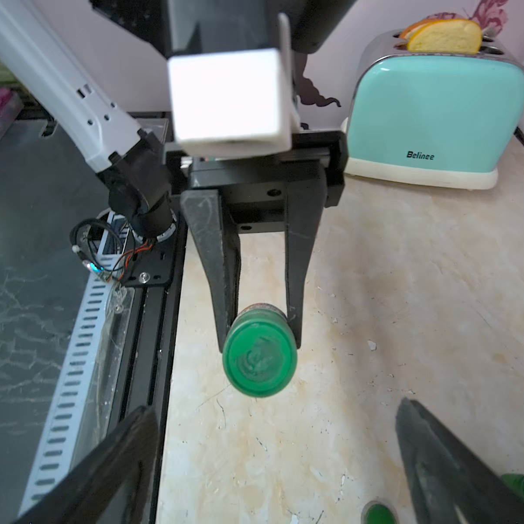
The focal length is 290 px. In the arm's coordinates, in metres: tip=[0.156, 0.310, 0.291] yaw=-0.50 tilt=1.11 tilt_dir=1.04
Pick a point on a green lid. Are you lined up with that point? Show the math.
Green lid: at (260, 348)
Spot straight below the gripper: (257, 467)
Error right in the picture ≈ -0.006 m
Error up in the picture ≈ 0.029 m
Picture right, in the arm's axes = (cos(yaw), sin(yaw)) = (cos(-0.50), sin(-0.50)) = (0.878, -0.479)
Picture up, in the arm's axes = (-sin(yaw), cos(yaw)) = (0.479, 0.878)
Move = error right × picture right + error up × picture up = -0.006 × (0.878, -0.479) + 0.029 × (0.479, 0.878) = (0.009, 0.028) m
New position = tip + move = (0.156, 0.310) + (0.009, 0.028) = (0.165, 0.338) m
Length of the move = √(0.009² + 0.028²) = 0.029 m
Lined up (within 0.02 m)? 0.029 ≥ 0.02, so no
